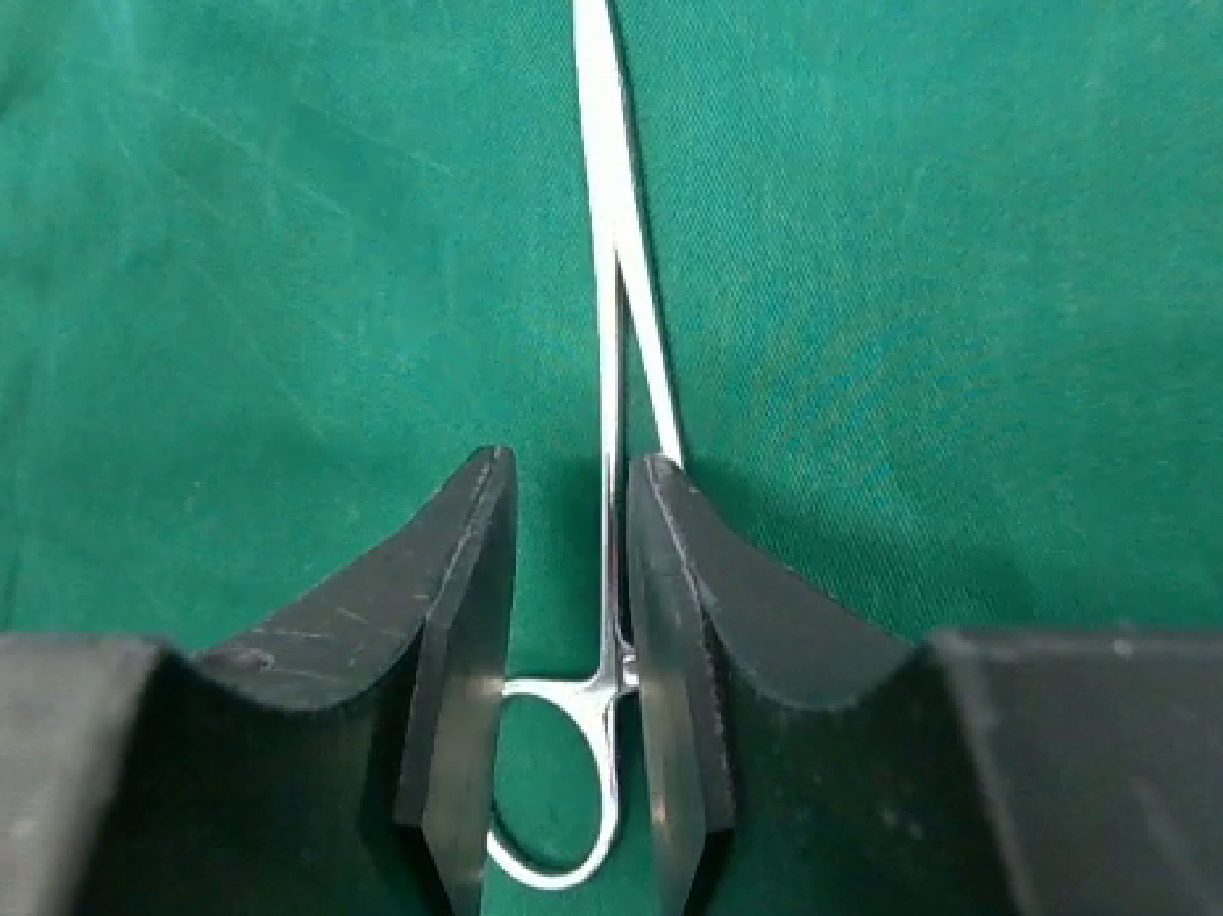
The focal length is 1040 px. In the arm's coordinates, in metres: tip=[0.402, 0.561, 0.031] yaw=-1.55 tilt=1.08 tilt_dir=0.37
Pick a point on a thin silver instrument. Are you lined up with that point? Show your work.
Thin silver instrument: pixel (587, 701)
Going straight down, the gripper lands at: (597, 460)
Error right in the image ~ -0.001 m
Error up in the image ~ -0.036 m
Image right, in the arm's axes = (cos(yaw), sin(yaw)) = (cos(-1.55), sin(-1.55)) = (0.021, -1.000)
Image up, in the arm's axes = (-sin(yaw), cos(yaw)) = (1.000, 0.021)
Move = error right * image right + error up * image up = -0.001 * (0.021, -1.000) + (-0.036) * (1.000, 0.021) = (-0.036, 0.000) m
Target = tip + move = (0.402, 0.561) + (-0.036, 0.000) = (0.366, 0.561) m
Distance to move = sqrt((-0.036)**2 + 0.000**2) = 0.036 m
Lined up (within 0.02 m)? 0.036 >= 0.02, so no
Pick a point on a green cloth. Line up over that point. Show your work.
Green cloth: pixel (1019, 6)
Going straight down, the gripper lands at: (597, 460)
Error right in the image ~ 0.062 m
Error up in the image ~ 0.060 m
Image right, in the arm's axes = (cos(yaw), sin(yaw)) = (cos(-1.55), sin(-1.55)) = (0.021, -1.000)
Image up, in the arm's axes = (-sin(yaw), cos(yaw)) = (1.000, 0.021)
Move = error right * image right + error up * image up = 0.062 * (0.021, -1.000) + 0.060 * (1.000, 0.021) = (0.061, -0.061) m
Target = tip + move = (0.402, 0.561) + (0.061, -0.061) = (0.463, 0.500) m
Distance to move = sqrt(0.061**2 + (-0.061)**2) = 0.086 m
Lined up to begin with (within 0.02 m)? 0.086 >= 0.02, so no
